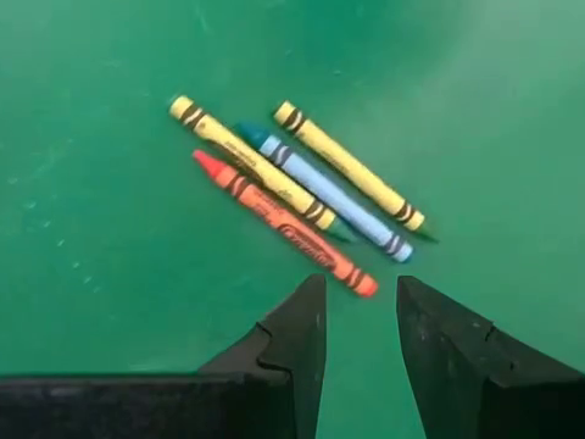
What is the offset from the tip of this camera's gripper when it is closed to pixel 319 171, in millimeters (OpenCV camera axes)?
(-8, -40, 58)

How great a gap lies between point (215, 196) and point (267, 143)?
0.099 ft

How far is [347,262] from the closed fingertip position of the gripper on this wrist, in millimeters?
57

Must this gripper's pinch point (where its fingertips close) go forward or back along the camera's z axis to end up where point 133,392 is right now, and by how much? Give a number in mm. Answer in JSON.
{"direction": "back", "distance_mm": 72}

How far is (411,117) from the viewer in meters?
0.174

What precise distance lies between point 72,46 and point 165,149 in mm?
50

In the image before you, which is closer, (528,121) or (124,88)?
(124,88)

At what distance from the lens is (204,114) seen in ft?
0.524

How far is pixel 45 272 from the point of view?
15.5 centimetres

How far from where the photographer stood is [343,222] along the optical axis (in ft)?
0.548

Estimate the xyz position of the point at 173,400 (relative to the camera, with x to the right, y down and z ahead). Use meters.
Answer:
(-0.011, 0.016, 0.036)

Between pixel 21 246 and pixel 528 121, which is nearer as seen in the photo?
pixel 21 246

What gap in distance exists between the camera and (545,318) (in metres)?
0.182

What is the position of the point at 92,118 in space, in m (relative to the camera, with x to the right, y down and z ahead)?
(-0.076, -0.038, 0.158)

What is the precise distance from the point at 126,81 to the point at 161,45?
0.065 ft

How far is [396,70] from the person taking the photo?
6.84 inches

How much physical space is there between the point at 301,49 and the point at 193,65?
4.5 centimetres

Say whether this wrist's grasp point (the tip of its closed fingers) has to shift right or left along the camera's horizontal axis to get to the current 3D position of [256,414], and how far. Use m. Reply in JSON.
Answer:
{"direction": "left", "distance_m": 0.023}

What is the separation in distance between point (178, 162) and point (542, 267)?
175mm

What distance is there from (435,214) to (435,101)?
0.051m

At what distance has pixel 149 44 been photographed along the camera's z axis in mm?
161

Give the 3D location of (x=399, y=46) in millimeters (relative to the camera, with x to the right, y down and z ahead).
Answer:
(48, -78, 174)

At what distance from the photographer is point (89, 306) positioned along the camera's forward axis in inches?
6.18

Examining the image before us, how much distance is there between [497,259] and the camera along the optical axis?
0.179 metres

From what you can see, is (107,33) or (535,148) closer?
(107,33)
